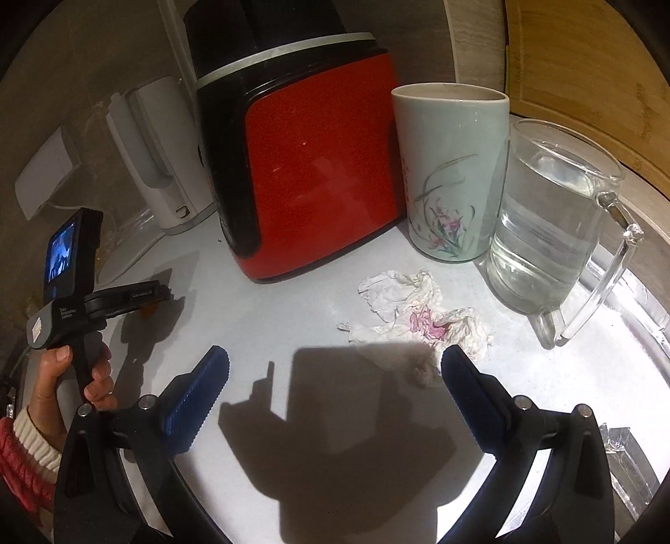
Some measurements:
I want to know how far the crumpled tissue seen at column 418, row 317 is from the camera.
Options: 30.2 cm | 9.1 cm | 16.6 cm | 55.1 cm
16.6 cm
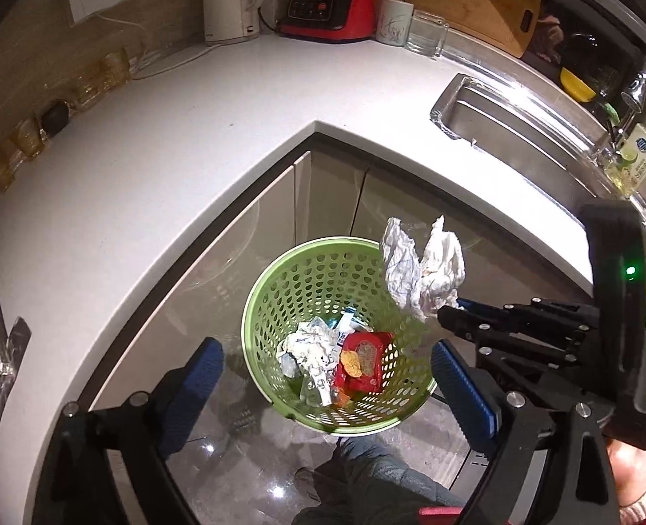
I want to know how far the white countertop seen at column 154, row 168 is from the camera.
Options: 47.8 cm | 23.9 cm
23.9 cm
